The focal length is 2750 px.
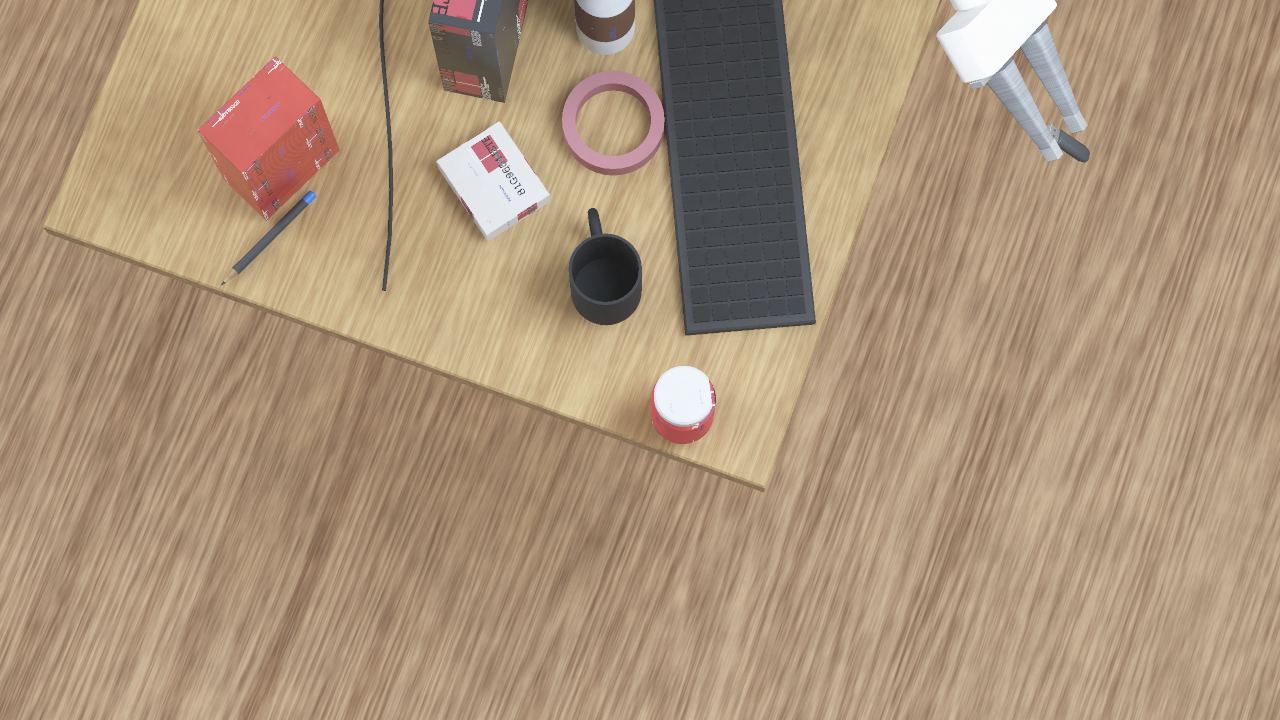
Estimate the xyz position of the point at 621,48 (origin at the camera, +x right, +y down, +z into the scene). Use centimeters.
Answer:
(-1.9, -31.6, 278.9)

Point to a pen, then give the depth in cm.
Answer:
(270, 236), 274.4 cm

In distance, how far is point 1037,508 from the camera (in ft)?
11.230

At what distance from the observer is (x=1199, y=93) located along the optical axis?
3.535 m

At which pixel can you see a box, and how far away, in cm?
[270,138], 259.5 cm

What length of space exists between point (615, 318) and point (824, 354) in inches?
31.27

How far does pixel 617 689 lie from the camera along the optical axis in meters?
3.375

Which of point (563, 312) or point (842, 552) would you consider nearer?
point (563, 312)

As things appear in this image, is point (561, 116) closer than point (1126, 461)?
Yes

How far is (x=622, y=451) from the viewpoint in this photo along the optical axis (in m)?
3.437

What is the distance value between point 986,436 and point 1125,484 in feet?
0.598

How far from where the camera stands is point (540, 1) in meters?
2.806

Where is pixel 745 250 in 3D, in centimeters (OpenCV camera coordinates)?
(10.5, -10.9, 273.4)

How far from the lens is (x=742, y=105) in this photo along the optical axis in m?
2.765

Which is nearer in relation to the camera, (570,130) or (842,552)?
(570,130)

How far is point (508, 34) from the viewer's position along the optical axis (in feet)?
8.820

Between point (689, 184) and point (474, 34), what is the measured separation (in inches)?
11.55

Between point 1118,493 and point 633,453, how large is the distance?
60.7 centimetres

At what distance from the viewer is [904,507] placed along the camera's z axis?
342.3 cm
